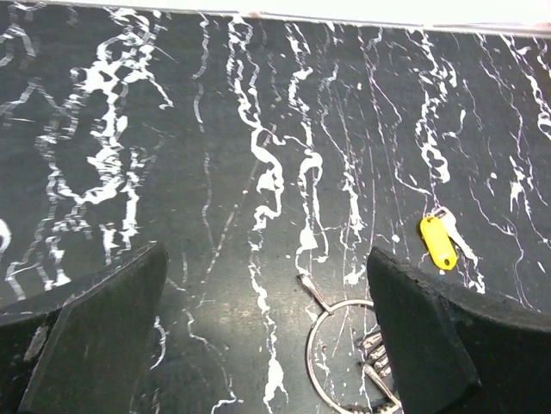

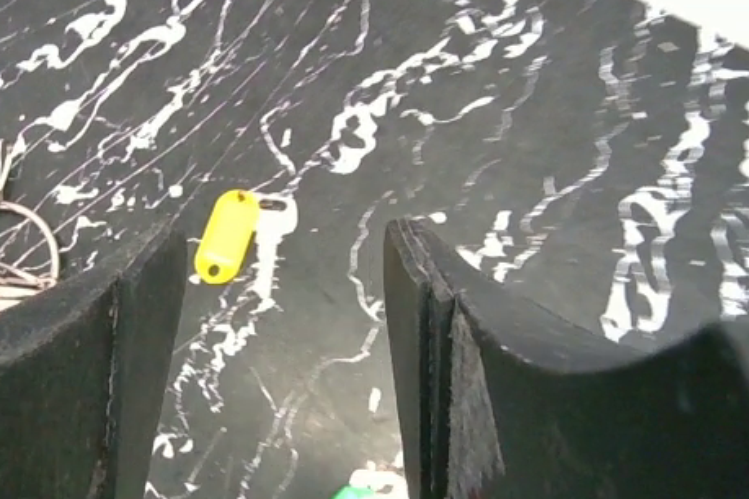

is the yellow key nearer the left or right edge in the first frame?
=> right
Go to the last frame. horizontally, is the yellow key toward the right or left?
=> left
